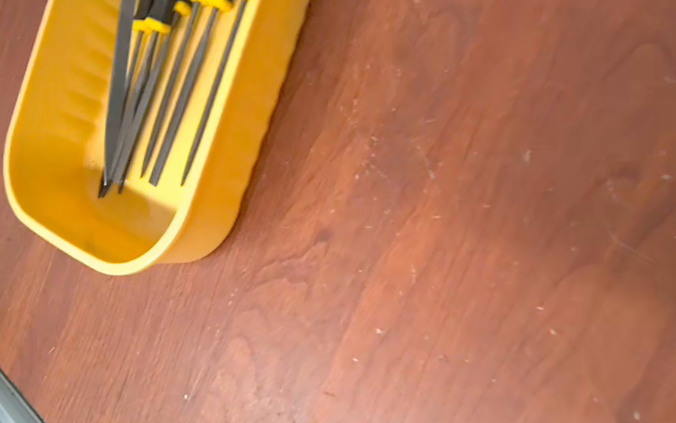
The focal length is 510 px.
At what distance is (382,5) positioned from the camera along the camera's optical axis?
11.16 inches

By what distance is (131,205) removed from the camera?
330mm

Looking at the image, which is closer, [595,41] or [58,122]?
[595,41]

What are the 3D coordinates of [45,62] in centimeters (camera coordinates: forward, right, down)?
(30.7, -19.3, -9.1)

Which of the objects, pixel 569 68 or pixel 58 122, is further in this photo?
pixel 58 122

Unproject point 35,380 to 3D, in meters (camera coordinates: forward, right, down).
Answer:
(0.347, -0.227, 0.118)

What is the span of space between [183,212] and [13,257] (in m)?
0.241

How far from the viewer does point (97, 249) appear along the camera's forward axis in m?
0.269

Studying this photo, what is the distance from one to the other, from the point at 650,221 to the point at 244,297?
0.622 ft

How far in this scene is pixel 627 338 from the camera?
0.737 ft

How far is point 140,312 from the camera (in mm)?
319

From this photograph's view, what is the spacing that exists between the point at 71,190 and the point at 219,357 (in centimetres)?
15.7

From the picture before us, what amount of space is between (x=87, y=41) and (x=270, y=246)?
0.189 m

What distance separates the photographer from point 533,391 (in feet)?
0.764

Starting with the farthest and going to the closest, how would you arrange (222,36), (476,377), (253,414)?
(222,36), (253,414), (476,377)

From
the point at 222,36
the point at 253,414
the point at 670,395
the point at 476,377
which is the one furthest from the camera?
the point at 222,36

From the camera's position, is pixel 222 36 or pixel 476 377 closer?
pixel 476 377

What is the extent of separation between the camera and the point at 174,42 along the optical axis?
1.099ft

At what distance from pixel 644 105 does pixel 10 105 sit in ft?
1.476

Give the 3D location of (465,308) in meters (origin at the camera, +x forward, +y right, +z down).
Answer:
(0.246, 0.054, 0.041)

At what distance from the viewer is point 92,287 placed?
339 mm

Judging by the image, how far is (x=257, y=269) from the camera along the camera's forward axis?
0.948 ft
